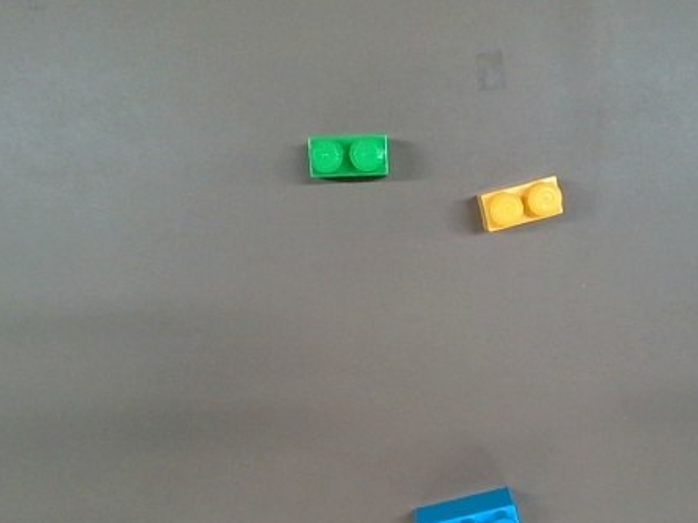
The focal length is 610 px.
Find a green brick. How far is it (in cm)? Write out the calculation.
Position in the image: (338, 156)
Endpoints: (310, 156), (387, 156)
Size in the image = 387 - 310 = 77 px
Physical size ≈ 5.9 cm
Distance from the camera = focal length × physical size / size in the image = 610 × 5.9 / 77 = 46.7 cm
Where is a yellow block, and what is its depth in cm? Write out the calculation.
Position in the image: (522, 203)
Endpoints: (481, 214), (561, 193)
Size in the image = √((561 - 481)² + (214 - 193)²) = 83 px
Physical size ≈ 6.5 cm
Distance from the camera = focal length × physical size / size in the image = 610 × 6.5 / 83 = 47.8 cm
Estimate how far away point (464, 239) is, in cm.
53.5
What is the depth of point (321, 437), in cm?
57.8
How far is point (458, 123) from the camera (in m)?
0.51
